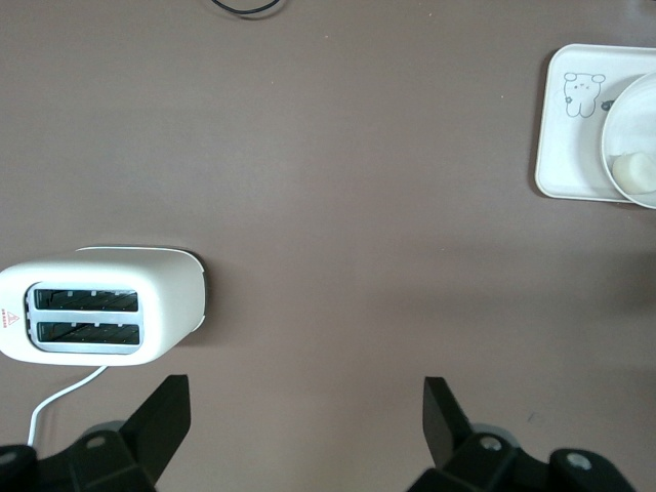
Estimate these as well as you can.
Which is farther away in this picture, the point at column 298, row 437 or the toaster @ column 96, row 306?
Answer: The farther one is the point at column 298, row 437.
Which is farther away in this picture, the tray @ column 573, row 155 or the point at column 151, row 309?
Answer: The farther one is the tray @ column 573, row 155.
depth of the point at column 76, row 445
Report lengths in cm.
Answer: Estimated at 10.4 cm.
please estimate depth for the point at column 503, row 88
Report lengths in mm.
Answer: It's about 590 mm away.
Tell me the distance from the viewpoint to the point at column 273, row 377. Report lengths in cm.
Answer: It's about 64.8 cm away.
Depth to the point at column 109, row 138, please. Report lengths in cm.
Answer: About 60.9 cm.
